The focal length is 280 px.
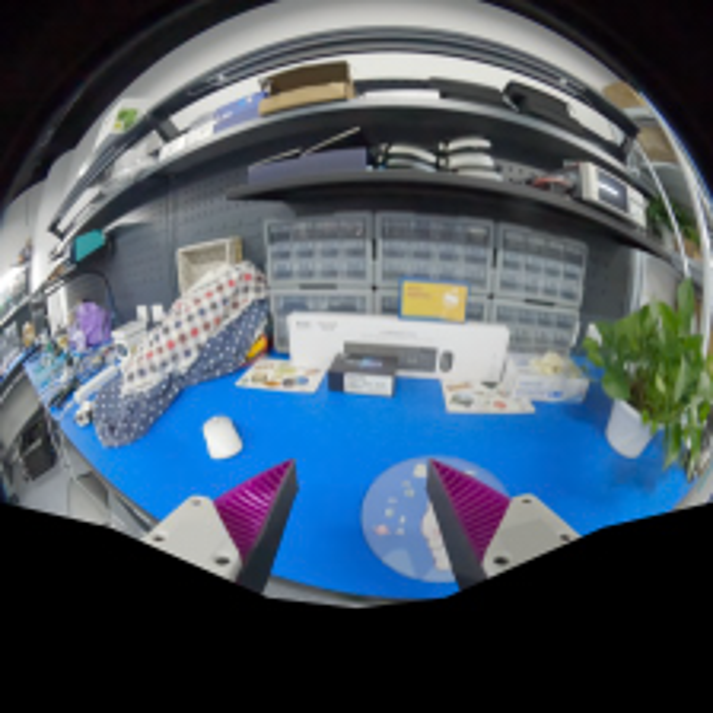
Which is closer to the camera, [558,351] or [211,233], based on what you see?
[558,351]

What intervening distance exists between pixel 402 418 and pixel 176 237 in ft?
3.514

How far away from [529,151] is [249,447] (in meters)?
1.047

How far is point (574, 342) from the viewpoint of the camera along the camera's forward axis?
0.729 m

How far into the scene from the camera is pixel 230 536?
7.5cm

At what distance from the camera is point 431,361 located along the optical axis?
635mm

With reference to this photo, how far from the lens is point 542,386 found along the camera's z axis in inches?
20.59

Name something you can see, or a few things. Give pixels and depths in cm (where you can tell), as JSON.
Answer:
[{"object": "yellow label", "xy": [434, 300], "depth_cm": 57.8}, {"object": "blue table", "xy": [319, 431], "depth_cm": 48.7}, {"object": "mouse", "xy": [221, 437], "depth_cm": 41.6}, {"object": "round clear disc", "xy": [405, 510]}, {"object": "patterned cloth", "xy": [176, 338], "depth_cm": 57.1}, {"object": "green plant", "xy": [663, 367]}]

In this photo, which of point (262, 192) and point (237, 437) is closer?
point (237, 437)

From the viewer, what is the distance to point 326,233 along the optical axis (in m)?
0.623

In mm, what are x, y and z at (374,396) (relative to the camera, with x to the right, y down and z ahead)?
(36, 87, 591)

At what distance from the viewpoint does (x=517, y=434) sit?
44.8 cm

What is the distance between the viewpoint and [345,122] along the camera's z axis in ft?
1.850

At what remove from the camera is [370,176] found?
16.80 inches

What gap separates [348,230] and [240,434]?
50.1 cm

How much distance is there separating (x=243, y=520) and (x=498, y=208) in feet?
2.814

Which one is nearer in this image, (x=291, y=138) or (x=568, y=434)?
(x=568, y=434)

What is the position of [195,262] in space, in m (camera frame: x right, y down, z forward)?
(-0.601, -0.346, 0.868)
